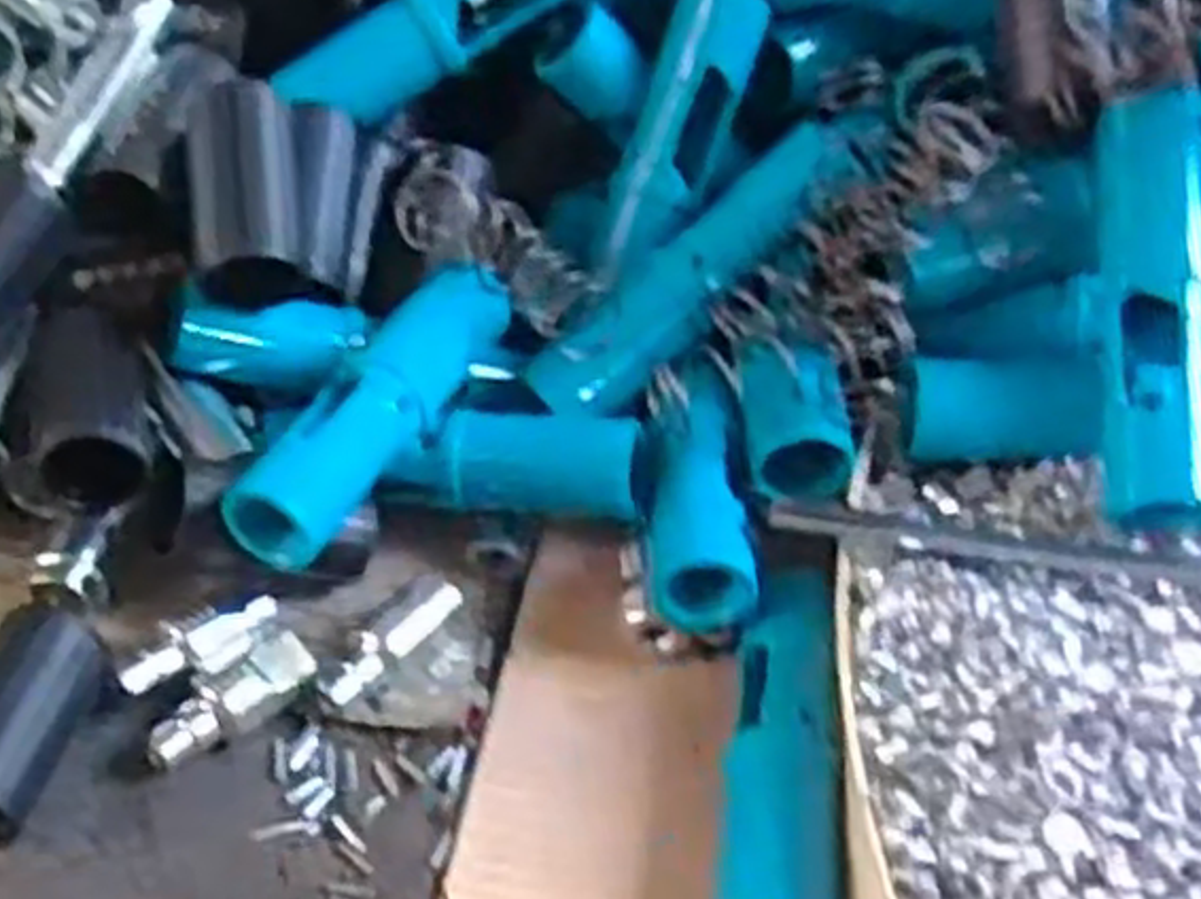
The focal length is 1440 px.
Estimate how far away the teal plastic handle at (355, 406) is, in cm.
43.1
